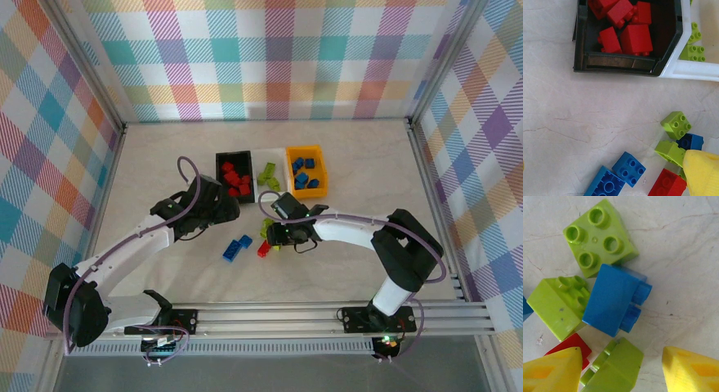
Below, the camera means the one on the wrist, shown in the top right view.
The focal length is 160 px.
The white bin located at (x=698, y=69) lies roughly 21.2 cm from the fingertips.
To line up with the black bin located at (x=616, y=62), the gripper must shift right.
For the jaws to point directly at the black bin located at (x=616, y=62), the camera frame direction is up.
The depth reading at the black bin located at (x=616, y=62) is 20.1 cm.
